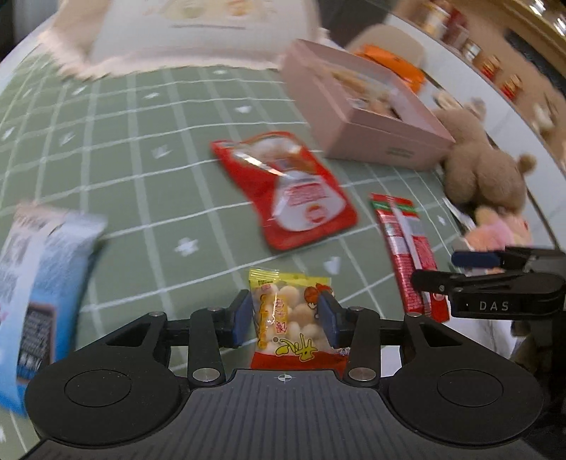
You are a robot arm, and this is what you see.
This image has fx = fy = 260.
Find the depth of point 355,43. (in m) Answer: I'd say 1.077 m.
Point 272,252 is less than 0.34 m from camera, true? Return a boolean. Answer: True
Please determine whether point 225,99 is closer to the camera than point 193,245. Return a boolean. Answer: False
From the camera, how far is point 282,255 in m? Answer: The camera is 0.196 m from point 282,255.
the depth at point 93,333 in m? Answer: Point 93,333 sits about 0.123 m away.
